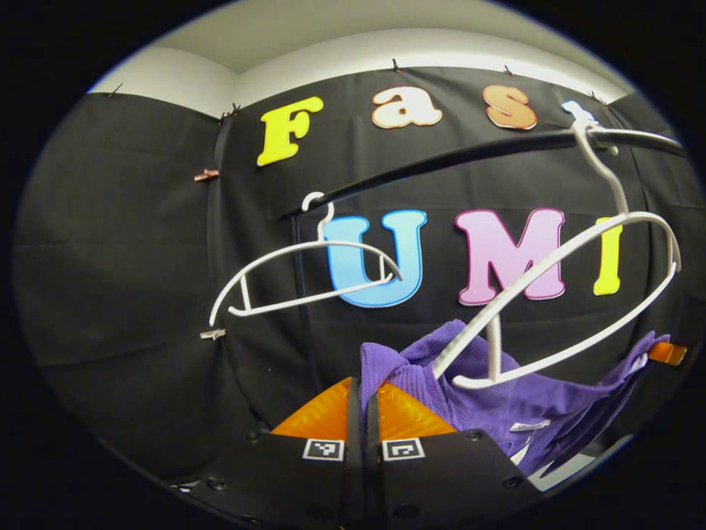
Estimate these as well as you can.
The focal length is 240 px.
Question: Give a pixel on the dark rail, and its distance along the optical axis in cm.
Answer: x=479, y=150, 16.9 centimeters

